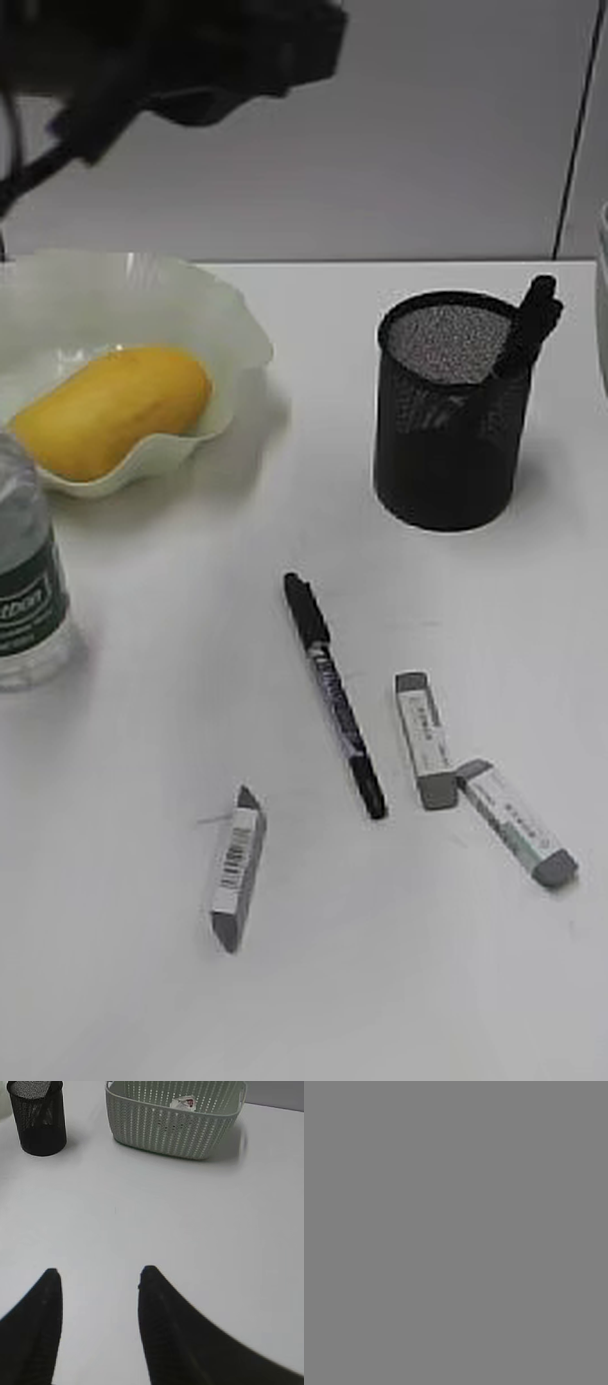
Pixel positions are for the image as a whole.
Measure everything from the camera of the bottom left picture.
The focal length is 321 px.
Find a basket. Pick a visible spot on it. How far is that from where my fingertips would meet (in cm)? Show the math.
Where the fingertips would meet: pixel (102, 1294), depth ≈ 12.1 cm
Basket: pixel (169, 1127), depth ≈ 46.6 cm
Ahead = object depth − fingertip depth = 46.6 − 12.1 = 34.5 cm
Right of the fingertips ≈ 9.4 cm
Down from the fingertips ≈ -16.9 cm
Distance = √(ahead² + right² + down²) = √(34.5² + 9.4² + (-16.9)²) = 39.6 cm
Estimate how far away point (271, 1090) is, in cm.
59.1
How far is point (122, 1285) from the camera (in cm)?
36.8
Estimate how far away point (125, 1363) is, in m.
0.316
